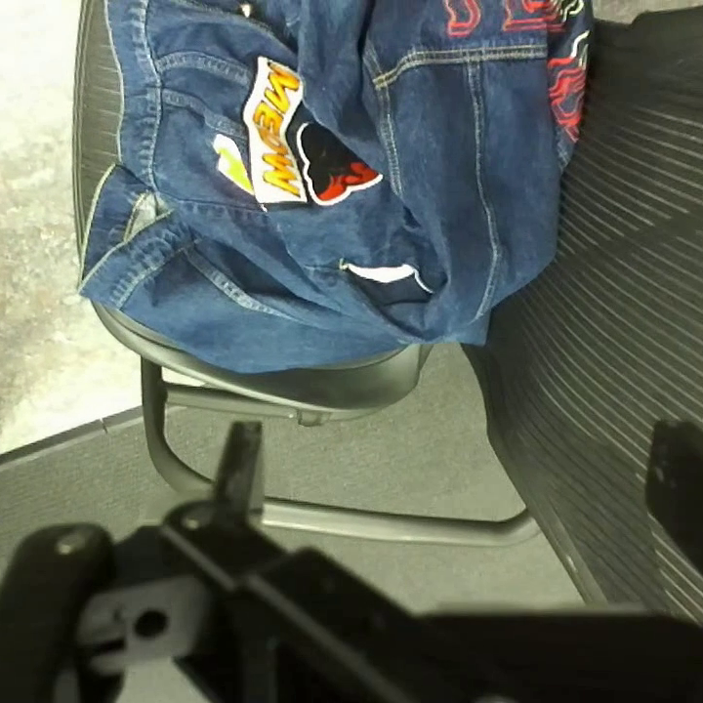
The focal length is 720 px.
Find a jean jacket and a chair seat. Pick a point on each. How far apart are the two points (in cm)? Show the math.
Jean jacket: at (321, 229), depth ≈ 60.9 cm
Chair seat: at (326, 389), depth ≈ 82.0 cm
Offset in the image plane ≈ 14.6 cm
Depth offset = 82.0 - 60.9 = 21.1 cm
Distance = sqrt(offset in the image plane^2 + depth offset^2) = sqrt(14.6^2 + 21.1^2) = 25.7 cm
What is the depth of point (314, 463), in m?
1.429
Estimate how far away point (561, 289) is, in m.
0.659
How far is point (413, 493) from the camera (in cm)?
147.1
